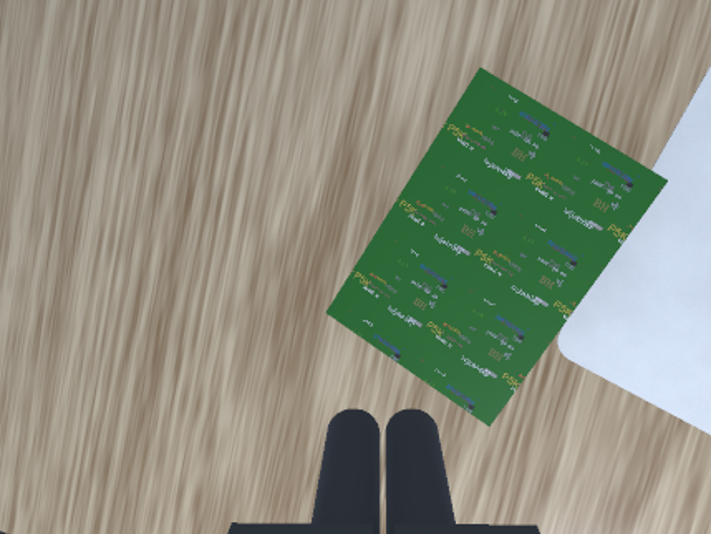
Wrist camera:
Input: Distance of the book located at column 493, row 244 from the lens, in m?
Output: 0.40 m
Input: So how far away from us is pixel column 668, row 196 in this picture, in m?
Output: 0.39 m
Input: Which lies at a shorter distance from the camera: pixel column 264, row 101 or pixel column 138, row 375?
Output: pixel column 264, row 101
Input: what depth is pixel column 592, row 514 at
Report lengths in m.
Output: 0.44 m
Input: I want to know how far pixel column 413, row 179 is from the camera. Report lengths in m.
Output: 0.41 m
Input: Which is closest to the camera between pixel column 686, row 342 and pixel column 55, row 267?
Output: pixel column 686, row 342
